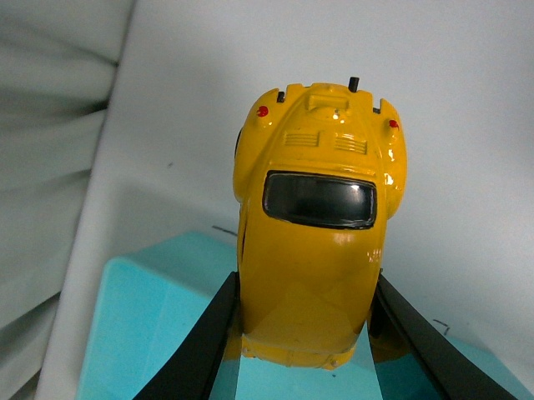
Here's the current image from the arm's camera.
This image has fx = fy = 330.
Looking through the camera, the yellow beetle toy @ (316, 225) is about 7.8 centimetres away.
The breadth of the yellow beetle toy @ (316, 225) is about 3.5 centimetres.
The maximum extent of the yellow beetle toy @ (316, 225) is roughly 7.7 centimetres.
